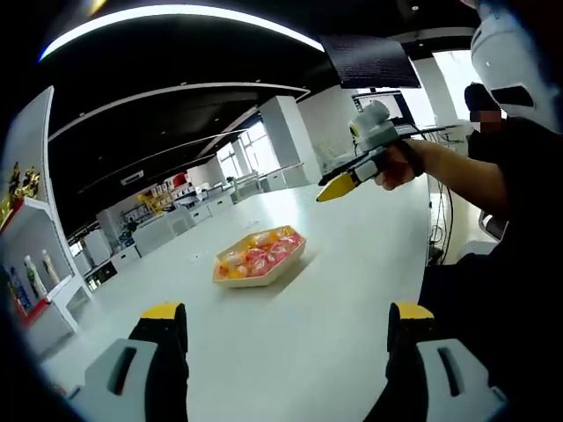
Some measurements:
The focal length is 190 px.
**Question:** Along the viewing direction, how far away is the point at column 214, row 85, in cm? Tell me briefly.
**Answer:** The z-distance from the camera to the point at column 214, row 85 is 247.5 cm.

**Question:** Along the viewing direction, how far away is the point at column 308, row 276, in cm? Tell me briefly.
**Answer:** The z-distance from the camera to the point at column 308, row 276 is 29.2 cm.

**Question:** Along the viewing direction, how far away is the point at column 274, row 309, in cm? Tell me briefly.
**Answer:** The z-distance from the camera to the point at column 274, row 309 is 24.1 cm.

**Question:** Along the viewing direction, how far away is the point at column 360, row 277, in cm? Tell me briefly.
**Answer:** The z-distance from the camera to the point at column 360, row 277 is 24.3 cm.

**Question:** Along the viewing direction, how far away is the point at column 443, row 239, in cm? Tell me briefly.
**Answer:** The z-distance from the camera to the point at column 443, row 239 is 116.2 cm.

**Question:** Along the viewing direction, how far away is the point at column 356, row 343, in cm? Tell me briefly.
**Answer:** The z-distance from the camera to the point at column 356, row 343 is 14.7 cm.

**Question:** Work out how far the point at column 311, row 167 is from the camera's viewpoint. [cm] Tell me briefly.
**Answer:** The distance from the camera to the point at column 311, row 167 is 436.2 cm.

